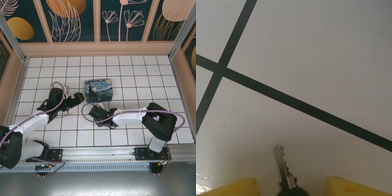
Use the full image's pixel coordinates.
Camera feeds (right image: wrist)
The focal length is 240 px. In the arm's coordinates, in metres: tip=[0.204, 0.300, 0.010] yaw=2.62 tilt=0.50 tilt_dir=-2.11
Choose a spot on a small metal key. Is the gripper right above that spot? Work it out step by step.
Small metal key: at (286, 175)
Where the gripper would land: (291, 189)
Error right in the picture ≈ -0.002 m
Error up in the picture ≈ 0.005 m
Picture right, in the arm's axes = (cos(yaw), sin(yaw)) = (cos(2.62), sin(2.62)) = (-0.867, 0.498)
Picture up, in the arm's axes = (-sin(yaw), cos(yaw)) = (-0.498, -0.867)
Move = error right * picture right + error up * picture up = -0.002 * (-0.867, 0.498) + 0.005 * (-0.498, -0.867) = (-0.001, -0.005) m
Goal = tip + move = (0.204, 0.300) + (-0.001, -0.005) = (0.203, 0.295) m
Distance to move = sqrt((-0.001)^2 + (-0.005)^2) = 0.005 m
Lined up (within 0.02 m)? 0.005 < 0.02, so yes
